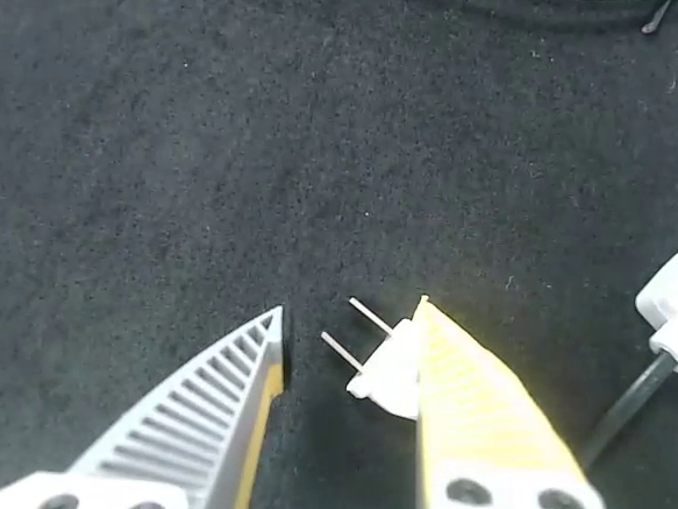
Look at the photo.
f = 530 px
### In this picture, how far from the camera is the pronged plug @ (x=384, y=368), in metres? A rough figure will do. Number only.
0.14

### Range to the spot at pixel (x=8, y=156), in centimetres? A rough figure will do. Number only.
15

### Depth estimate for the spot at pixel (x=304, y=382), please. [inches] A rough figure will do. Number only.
6

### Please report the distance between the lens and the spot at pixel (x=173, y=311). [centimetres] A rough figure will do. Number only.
15

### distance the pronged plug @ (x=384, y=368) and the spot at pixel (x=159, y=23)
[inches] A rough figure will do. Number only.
5

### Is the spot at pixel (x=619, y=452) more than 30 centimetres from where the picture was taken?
No

